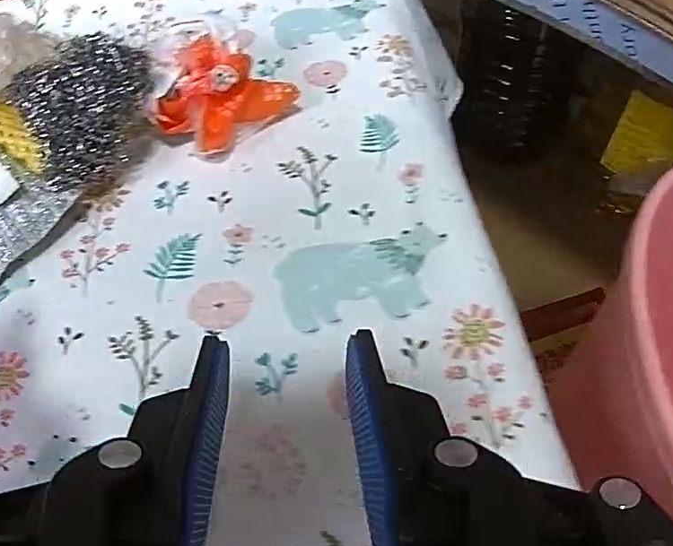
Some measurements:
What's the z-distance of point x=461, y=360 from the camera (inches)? 7.2
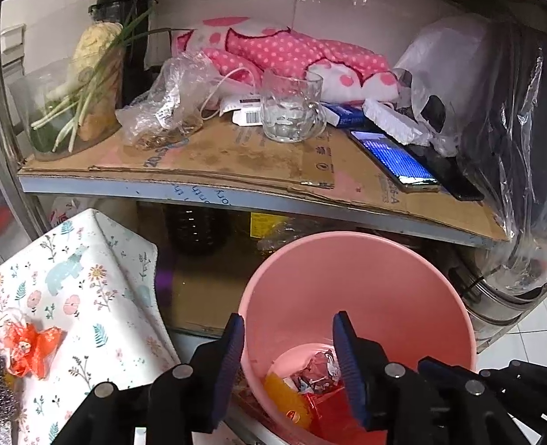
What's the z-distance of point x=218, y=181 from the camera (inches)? 12.1
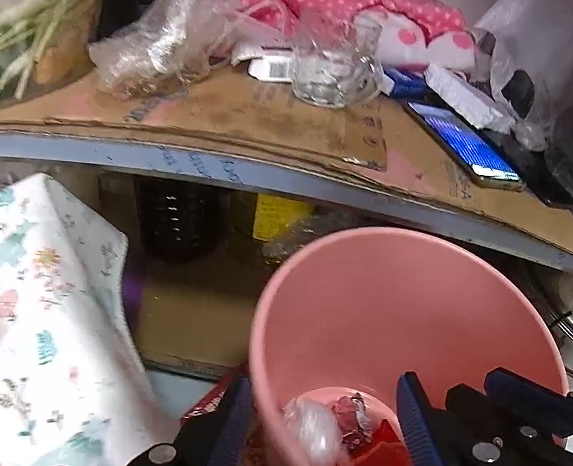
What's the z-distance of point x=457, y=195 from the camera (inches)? 11.8
